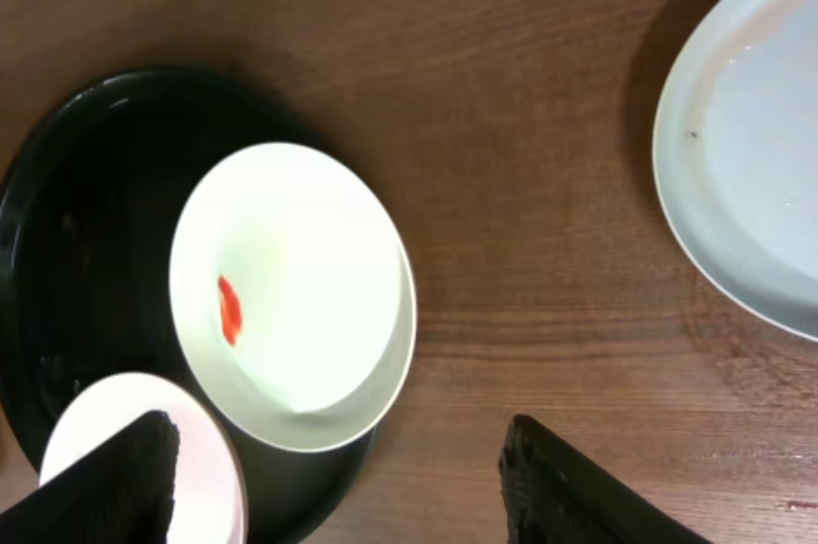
Query: From the wrist camera view, is the round white shallow plate at (x=765, y=117) on the gripper's left side?
Result: No.
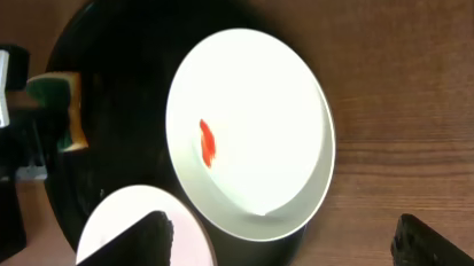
Query: From the wrist camera view, is the round white shallow plate at (x=134, y=201) on the gripper's left side?
Result: Yes.
